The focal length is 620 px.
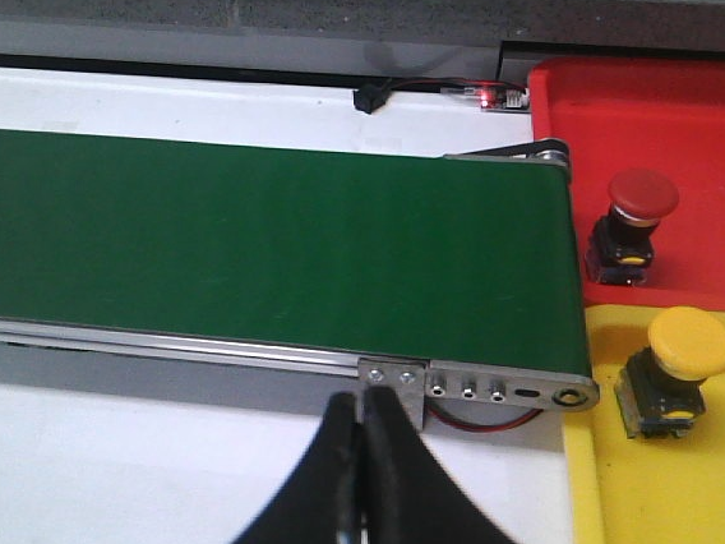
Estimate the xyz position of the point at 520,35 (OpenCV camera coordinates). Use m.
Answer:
(0.121, -0.182, 0.482)

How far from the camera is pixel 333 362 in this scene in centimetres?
30.6

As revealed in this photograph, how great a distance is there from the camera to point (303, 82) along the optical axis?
561mm

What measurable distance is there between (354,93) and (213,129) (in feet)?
0.402

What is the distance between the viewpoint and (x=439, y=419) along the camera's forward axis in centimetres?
34.5

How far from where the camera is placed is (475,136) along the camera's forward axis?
50.7cm

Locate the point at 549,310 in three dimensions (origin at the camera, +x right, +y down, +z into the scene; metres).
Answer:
(0.093, 0.019, 0.310)

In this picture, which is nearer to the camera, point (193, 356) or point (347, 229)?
point (193, 356)

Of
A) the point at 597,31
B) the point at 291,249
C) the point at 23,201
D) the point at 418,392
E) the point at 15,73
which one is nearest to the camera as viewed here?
the point at 418,392

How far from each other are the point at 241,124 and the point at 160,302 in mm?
243

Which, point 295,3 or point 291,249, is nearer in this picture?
point 291,249

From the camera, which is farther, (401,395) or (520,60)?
(520,60)

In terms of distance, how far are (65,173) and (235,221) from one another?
118 mm

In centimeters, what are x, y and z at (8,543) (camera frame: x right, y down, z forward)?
(-17.8, 13.6, 31.7)

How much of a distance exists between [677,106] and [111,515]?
495mm

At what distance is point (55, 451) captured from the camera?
0.347m

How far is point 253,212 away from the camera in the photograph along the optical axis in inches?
14.25

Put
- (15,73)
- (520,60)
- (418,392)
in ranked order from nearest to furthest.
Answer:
(418,392) → (520,60) → (15,73)

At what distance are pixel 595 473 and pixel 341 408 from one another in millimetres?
242

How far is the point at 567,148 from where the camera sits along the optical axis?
38.7 cm

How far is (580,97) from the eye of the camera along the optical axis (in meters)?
0.515

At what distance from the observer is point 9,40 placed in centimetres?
57.8

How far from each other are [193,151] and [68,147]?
0.081 m
